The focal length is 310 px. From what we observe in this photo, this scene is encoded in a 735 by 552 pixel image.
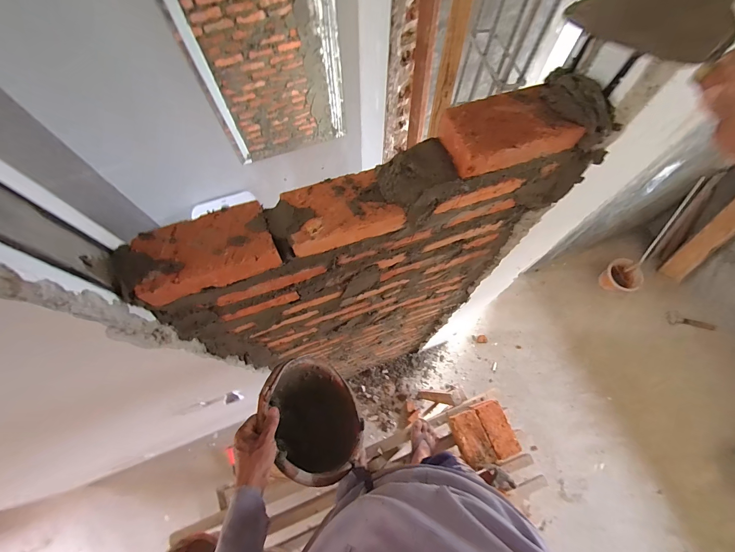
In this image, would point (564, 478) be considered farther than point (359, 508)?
Yes

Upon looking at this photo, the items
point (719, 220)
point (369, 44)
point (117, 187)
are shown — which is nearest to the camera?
point (369, 44)

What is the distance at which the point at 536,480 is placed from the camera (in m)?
1.164

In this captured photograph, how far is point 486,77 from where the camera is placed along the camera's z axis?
771 mm

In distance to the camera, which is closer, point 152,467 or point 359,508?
point 359,508

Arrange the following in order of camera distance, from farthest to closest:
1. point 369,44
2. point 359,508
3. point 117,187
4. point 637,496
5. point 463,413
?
point 637,496, point 117,187, point 369,44, point 463,413, point 359,508

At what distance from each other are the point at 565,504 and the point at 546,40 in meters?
2.261

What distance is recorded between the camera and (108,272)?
0.389m

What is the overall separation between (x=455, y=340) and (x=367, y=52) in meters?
1.727

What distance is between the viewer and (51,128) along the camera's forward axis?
121.9cm

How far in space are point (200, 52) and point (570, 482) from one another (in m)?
3.569

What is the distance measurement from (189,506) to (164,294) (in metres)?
1.923

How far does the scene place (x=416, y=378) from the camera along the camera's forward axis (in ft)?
6.745

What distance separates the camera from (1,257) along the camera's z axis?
10.76 inches

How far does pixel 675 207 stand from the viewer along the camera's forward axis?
75.32 inches

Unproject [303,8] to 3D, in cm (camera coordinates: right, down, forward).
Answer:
(-41.9, -174.4, 203.6)

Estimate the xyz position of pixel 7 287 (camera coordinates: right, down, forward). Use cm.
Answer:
(-32.1, 1.0, 27.8)

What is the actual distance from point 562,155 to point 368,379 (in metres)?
1.780

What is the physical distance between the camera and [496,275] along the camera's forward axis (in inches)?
86.49

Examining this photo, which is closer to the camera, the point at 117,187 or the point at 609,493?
the point at 117,187

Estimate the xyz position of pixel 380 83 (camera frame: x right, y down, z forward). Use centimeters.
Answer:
(6.0, -90.8, 147.4)

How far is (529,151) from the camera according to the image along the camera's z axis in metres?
0.445

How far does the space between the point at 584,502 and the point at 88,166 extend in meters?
3.065
